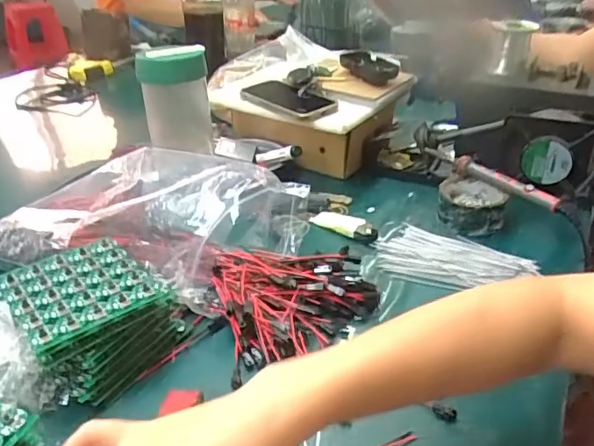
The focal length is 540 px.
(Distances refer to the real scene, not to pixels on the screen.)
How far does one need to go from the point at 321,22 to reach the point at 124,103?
55.2 centimetres

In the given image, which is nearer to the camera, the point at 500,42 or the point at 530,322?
the point at 530,322

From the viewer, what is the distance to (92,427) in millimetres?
309

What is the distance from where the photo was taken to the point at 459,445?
41.0cm

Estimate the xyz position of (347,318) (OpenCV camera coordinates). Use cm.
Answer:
(5.0, 9.4, 53.5)

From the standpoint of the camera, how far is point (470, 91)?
0.782 m

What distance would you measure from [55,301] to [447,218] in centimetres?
45.9

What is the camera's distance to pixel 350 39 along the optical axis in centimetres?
159.9

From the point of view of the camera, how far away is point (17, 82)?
132.3cm

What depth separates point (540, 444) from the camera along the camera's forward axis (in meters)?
0.408

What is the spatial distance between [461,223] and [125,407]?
44.0 cm

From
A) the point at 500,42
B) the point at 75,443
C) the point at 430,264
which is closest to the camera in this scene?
the point at 75,443

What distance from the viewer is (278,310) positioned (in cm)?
53.7

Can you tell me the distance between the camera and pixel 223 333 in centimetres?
52.1

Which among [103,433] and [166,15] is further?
[166,15]

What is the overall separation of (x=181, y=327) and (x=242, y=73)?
61.3 centimetres

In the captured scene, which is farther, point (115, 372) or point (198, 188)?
point (198, 188)

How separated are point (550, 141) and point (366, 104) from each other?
0.256 metres

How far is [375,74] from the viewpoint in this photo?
852 millimetres

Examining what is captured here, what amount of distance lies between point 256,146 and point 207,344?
16.37 inches

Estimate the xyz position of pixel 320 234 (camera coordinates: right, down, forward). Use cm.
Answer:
(2.9, 1.5, 66.6)

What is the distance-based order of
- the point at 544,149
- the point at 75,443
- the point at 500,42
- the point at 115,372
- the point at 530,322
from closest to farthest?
1. the point at 75,443
2. the point at 530,322
3. the point at 115,372
4. the point at 544,149
5. the point at 500,42

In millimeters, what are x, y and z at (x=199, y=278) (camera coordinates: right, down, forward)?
(-104, 60, 575)
